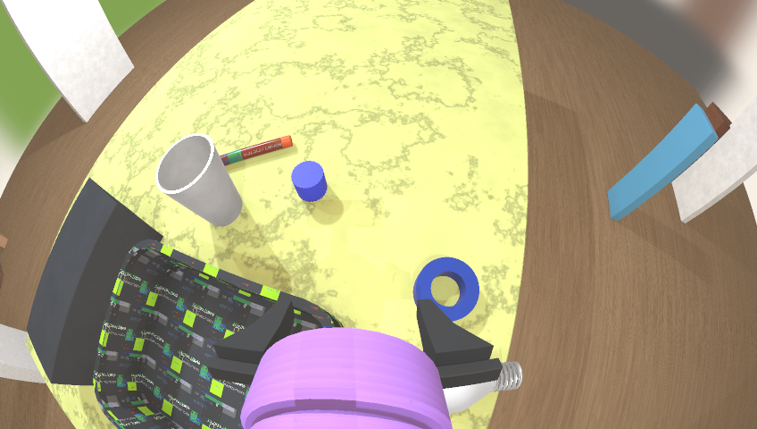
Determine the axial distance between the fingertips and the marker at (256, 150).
20.5 centimeters

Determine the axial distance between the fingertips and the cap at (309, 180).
15.3 centimeters

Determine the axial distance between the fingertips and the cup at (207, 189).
9.9 centimeters

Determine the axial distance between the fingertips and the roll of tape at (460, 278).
9.5 centimeters

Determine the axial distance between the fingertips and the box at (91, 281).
3.3 centimeters

